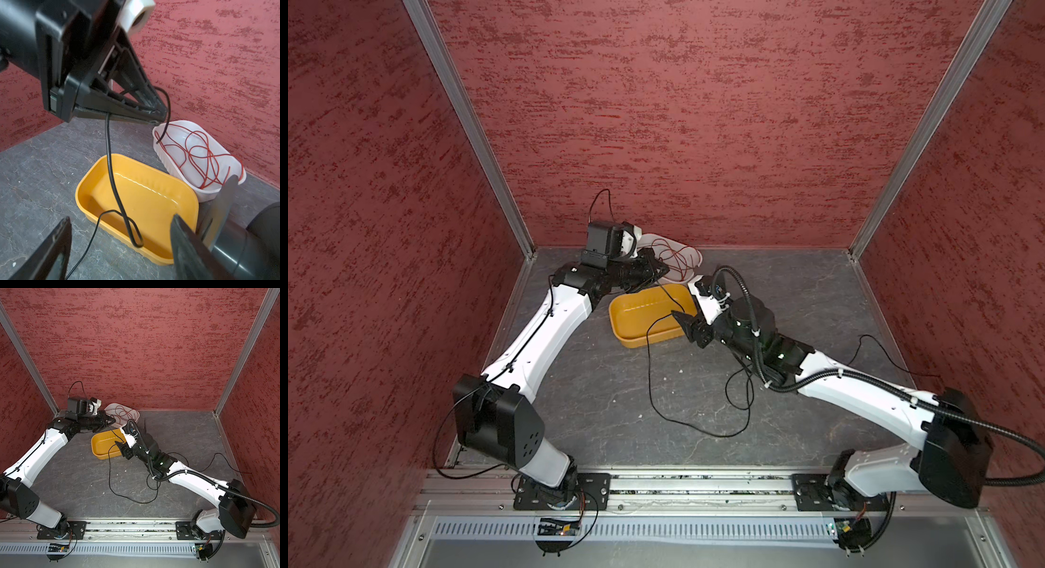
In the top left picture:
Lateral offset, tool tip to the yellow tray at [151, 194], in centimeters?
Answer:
8.9 cm to the right to line up with the yellow tray at [151, 194].
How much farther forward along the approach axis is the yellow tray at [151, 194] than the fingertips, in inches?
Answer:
Roughly 9.2 in.
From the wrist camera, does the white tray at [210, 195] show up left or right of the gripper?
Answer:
It's right for the white tray at [210, 195].
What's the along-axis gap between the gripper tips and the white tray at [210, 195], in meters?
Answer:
The white tray at [210, 195] is 0.190 m ahead.
